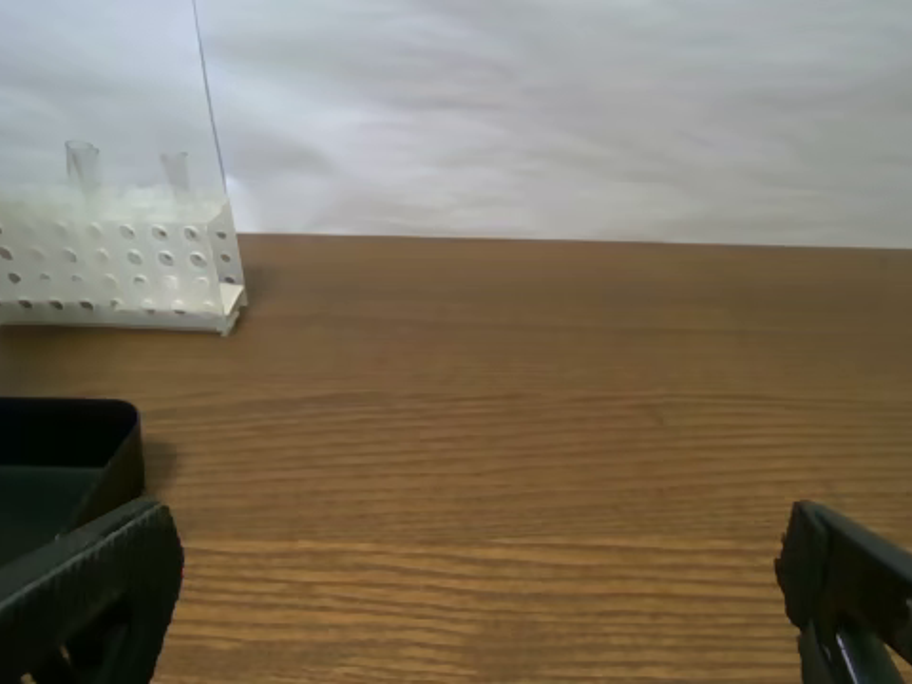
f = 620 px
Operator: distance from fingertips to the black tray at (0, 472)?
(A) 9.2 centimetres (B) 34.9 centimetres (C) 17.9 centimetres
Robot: B
